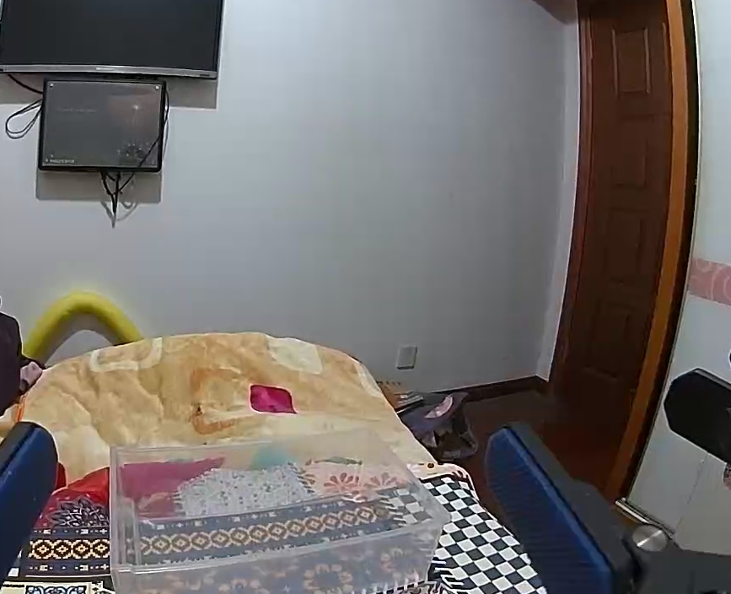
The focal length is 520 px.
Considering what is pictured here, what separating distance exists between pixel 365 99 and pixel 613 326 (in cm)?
148.2

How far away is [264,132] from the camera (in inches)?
66.98

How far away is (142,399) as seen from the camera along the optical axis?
0.871m

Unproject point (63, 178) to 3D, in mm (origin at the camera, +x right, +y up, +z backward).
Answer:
(-949, 379, -1416)

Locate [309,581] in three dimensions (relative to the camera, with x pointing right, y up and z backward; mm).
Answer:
(-34, -212, -344)

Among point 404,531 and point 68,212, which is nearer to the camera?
point 404,531

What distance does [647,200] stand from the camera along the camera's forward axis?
2003mm

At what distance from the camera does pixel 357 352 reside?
2090 mm

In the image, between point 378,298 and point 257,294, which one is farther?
point 378,298

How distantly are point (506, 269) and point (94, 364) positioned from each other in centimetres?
191.5

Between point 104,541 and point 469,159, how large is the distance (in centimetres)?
204.9

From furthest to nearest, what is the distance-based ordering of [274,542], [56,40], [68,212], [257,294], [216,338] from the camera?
[257,294] > [68,212] > [56,40] > [216,338] > [274,542]

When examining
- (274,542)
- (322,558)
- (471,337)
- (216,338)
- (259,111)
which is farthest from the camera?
(471,337)

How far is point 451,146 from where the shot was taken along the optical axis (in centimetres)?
208.5

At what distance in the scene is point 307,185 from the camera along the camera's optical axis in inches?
71.70

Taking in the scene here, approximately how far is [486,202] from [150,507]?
204.7 cm

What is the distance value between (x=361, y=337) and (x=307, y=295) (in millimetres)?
304

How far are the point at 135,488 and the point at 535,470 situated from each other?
428 millimetres

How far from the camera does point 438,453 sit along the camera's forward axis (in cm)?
184.0

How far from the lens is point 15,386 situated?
0.825 m

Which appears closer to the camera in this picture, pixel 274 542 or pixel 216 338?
pixel 274 542

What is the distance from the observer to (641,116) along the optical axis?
198.6 centimetres

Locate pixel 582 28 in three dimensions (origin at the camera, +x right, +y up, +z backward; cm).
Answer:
(115.2, 131.2, -220.6)
